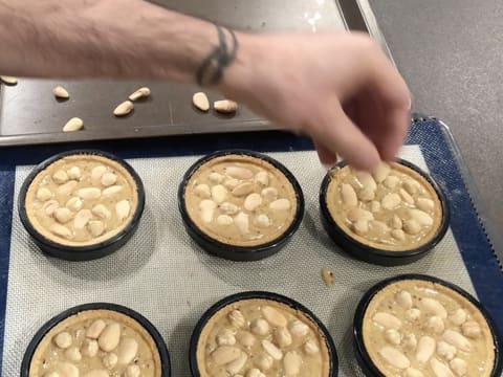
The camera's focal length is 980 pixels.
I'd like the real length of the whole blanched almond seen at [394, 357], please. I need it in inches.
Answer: 0.8
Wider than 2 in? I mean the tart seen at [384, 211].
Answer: yep
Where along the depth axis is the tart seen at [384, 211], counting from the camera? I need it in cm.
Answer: 66.0
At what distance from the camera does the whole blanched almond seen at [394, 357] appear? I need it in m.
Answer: 0.585
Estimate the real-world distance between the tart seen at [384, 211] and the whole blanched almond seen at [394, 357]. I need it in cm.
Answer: 11.4
